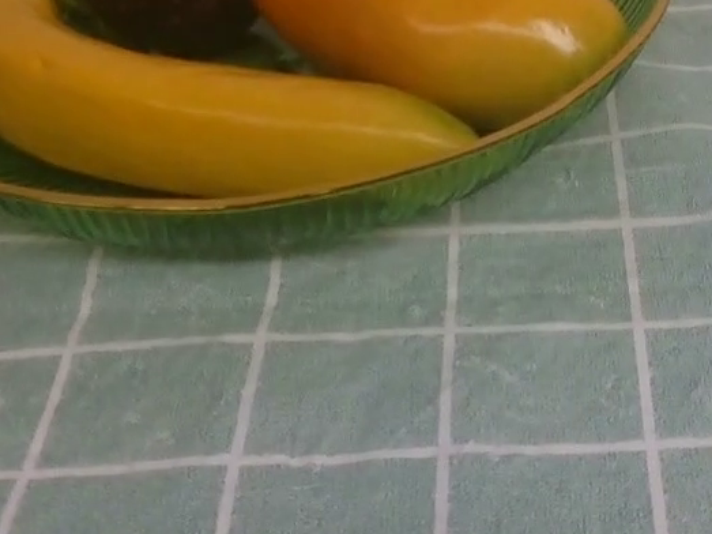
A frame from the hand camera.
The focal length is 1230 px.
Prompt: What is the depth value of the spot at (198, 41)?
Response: 391mm.

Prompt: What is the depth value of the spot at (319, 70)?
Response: 374mm.

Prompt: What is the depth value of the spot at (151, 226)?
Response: 323mm.

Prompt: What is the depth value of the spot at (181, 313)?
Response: 333mm.

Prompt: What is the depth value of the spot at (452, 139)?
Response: 331mm.

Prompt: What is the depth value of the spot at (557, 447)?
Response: 279mm.

